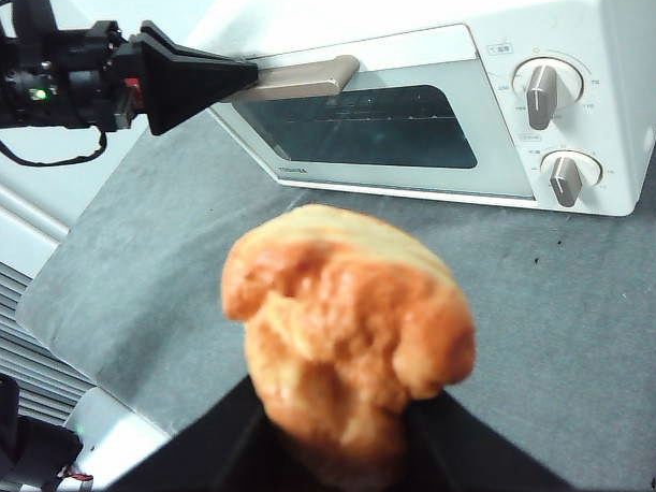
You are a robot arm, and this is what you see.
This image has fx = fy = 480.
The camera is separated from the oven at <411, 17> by 271 mm.
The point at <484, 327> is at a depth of 371 mm.
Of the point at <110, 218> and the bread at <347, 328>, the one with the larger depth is the point at <110, 218>.
